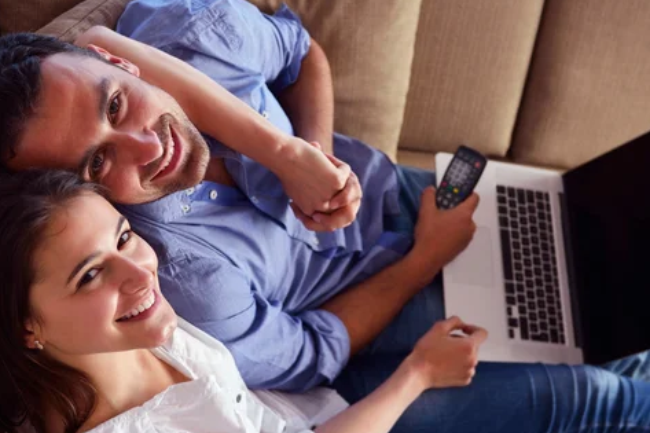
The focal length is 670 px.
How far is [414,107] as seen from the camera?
1.61 m

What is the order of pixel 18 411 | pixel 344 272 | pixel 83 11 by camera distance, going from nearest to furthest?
pixel 18 411 < pixel 83 11 < pixel 344 272

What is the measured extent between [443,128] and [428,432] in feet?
2.37

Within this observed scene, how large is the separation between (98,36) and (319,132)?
0.45 m

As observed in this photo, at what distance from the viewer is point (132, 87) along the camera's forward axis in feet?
3.28

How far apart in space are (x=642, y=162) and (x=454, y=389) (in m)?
0.58

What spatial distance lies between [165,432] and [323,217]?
16.5 inches

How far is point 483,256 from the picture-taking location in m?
1.40

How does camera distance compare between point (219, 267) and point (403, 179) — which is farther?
point (403, 179)

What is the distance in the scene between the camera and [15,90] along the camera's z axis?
92cm

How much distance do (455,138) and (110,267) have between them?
99cm

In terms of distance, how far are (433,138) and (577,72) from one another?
361mm

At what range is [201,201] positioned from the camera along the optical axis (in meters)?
1.16

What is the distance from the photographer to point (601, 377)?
1292mm

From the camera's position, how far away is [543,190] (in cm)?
148

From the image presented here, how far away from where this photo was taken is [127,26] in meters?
1.21

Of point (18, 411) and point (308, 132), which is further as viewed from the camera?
point (308, 132)

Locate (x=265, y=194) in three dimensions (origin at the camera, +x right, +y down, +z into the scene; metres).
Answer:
(-0.11, -0.04, 1.23)

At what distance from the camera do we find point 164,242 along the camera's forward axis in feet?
3.46

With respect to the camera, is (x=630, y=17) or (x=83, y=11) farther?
(x=630, y=17)

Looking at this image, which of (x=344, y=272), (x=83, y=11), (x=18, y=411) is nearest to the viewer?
(x=18, y=411)

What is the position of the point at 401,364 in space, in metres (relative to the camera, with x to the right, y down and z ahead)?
(0.14, 0.27, 1.22)

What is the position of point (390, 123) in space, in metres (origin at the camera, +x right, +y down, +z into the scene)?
(0.15, -0.21, 1.51)
